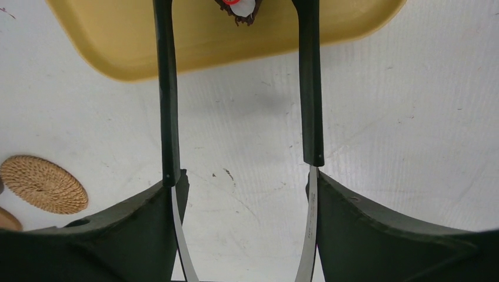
Input: To move the woven coaster at (37,179) off the picture by the shortest route, should it be slid left or right?
A. right
B. left
Output: B
Input: Of the right or left border of the picture, which does the woven coaster at (37,179) sit nearer to?
A. right
B. left
Output: B
Input: Say the yellow tray at (108,26) is blown rightward. Does it drift toward the edge or the middle of the image?
A. the edge
B. the middle
Output: B
